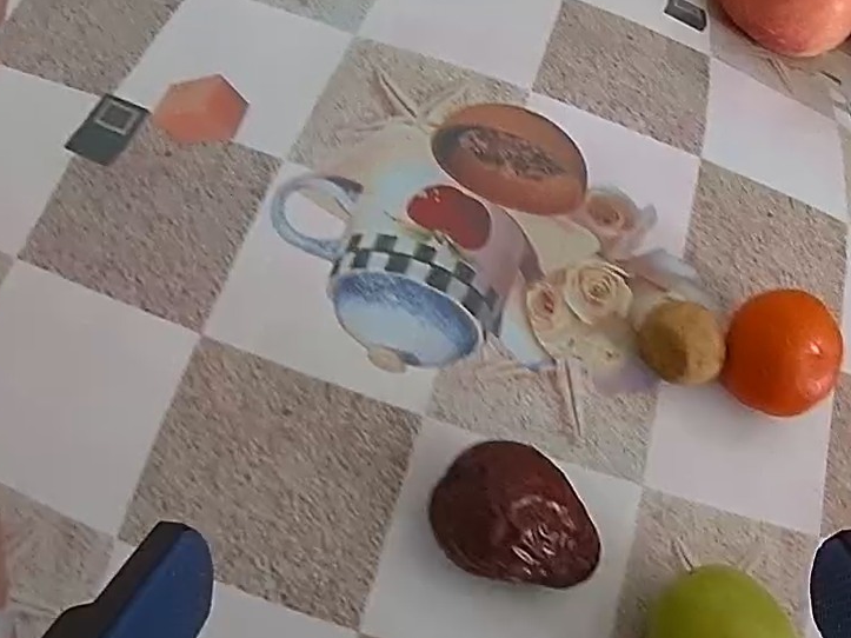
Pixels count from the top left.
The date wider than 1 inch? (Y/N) Y
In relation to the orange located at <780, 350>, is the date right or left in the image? left
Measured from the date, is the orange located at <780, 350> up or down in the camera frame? up
